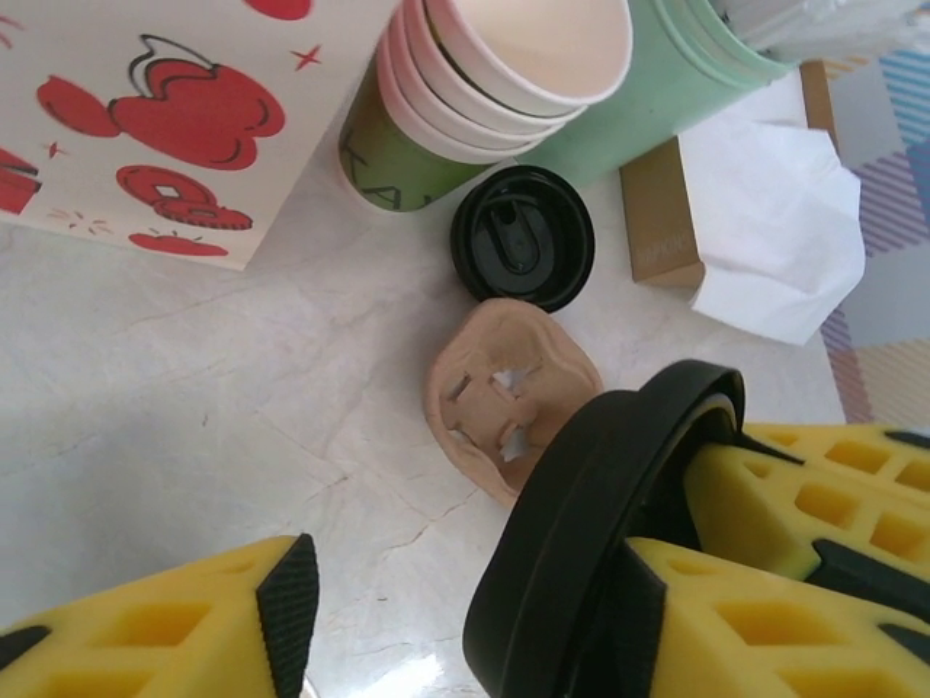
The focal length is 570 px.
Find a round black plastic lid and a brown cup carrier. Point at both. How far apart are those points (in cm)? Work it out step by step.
Round black plastic lid: pixel (520, 226), depth: about 35.5 cm
Brown cup carrier: pixel (512, 377), depth: about 35.5 cm
Offset across the image: about 9.4 cm
Depth offset = 35.5 - 35.5 = 0.0 cm
Total distance = sqrt(offset across the image^2 + depth offset^2) = sqrt(9.4^2 + 0.0^2) = 9.4 cm
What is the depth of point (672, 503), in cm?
13.0
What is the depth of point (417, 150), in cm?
25.0
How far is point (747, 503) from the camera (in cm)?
11.5
